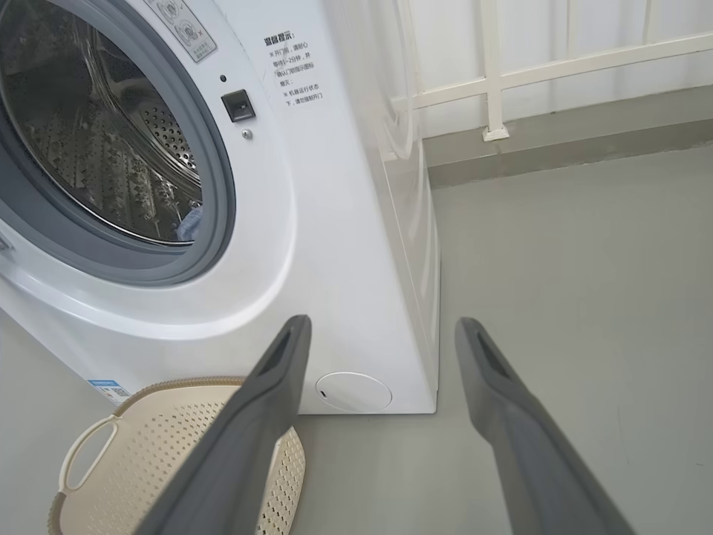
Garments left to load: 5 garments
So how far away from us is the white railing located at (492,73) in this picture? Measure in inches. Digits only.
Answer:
36.0
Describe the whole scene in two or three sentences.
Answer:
A white front-loading appliance with a round opening and a metal drum stands on a plain grey floor, with a cream perforated container with a handle in front of it. A pale railing runs along a low ledge behind. Two dark grey gripper fingers reach in from the bottom of the view.
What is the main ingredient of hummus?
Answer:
Chickpeas
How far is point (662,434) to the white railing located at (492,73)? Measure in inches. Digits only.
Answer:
33.9
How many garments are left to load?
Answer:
5 garments
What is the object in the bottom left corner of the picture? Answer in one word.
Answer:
Basket
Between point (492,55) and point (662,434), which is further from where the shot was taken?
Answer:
point (492,55)
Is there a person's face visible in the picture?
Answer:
No, there isn't.
